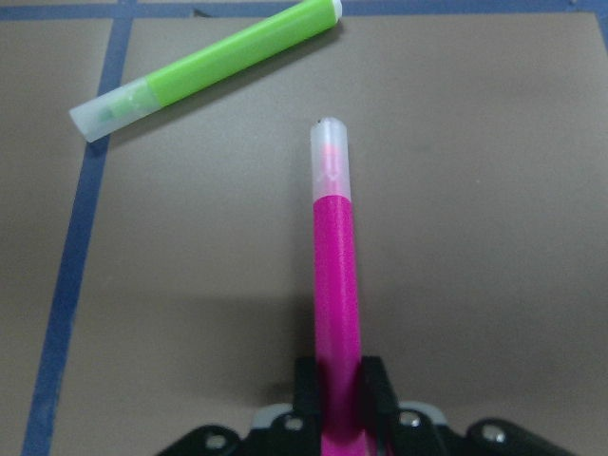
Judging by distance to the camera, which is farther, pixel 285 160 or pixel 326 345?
pixel 285 160

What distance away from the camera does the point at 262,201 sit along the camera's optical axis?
7.31 inches

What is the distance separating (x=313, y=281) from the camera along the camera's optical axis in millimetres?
173

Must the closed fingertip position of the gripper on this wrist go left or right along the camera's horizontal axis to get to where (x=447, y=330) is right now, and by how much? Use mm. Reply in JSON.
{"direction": "right", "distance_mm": 41}

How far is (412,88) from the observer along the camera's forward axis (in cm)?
20.3

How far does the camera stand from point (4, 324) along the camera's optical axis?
17.1 cm

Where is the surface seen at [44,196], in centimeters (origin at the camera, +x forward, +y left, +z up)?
(19.1, 11.3, 1.4)

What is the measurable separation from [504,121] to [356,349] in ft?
0.400

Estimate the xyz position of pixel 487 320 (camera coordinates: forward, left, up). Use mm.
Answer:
(165, -68, -35)

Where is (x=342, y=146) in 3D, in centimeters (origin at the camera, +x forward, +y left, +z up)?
(18.4, -1.5, 3.4)

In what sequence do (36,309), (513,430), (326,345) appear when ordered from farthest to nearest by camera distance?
(36,309), (326,345), (513,430)

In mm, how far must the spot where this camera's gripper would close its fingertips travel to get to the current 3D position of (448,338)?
44

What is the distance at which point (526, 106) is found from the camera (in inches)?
7.78

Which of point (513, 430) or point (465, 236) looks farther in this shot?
point (465, 236)

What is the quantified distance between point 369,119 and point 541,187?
78 millimetres

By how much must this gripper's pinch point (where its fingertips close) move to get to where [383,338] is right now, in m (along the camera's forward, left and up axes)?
(0.004, -0.017, 0.017)

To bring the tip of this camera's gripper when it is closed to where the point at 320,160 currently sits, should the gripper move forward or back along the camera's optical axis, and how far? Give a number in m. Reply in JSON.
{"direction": "forward", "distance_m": 0.020}

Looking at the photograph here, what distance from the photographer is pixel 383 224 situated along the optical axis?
180 millimetres

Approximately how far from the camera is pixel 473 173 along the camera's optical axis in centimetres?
18.7

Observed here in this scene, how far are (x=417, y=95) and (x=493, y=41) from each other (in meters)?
0.050

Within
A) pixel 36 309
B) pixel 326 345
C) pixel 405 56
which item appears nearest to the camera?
pixel 326 345

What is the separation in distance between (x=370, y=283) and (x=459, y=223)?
4.4cm

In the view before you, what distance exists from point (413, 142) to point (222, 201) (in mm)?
86

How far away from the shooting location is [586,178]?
7.24 inches

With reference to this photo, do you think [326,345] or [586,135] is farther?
[586,135]

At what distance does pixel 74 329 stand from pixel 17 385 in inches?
1.08

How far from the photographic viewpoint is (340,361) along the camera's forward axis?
14.6 centimetres
